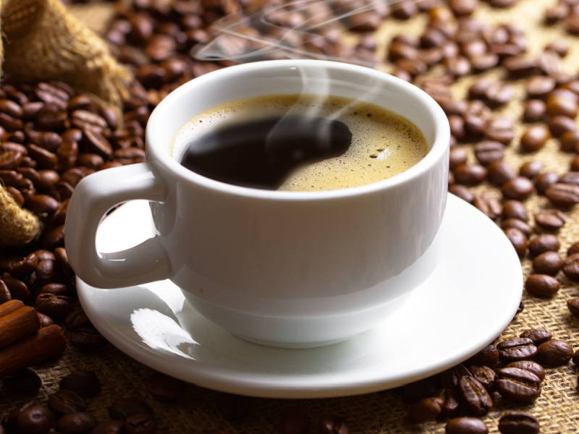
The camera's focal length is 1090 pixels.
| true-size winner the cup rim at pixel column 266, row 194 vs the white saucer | The white saucer |
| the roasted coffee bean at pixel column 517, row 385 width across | 1.0 cm |
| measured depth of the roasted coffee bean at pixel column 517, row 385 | 31.5 cm |
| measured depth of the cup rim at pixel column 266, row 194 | 27.8 cm |
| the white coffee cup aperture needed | 7.6 cm |
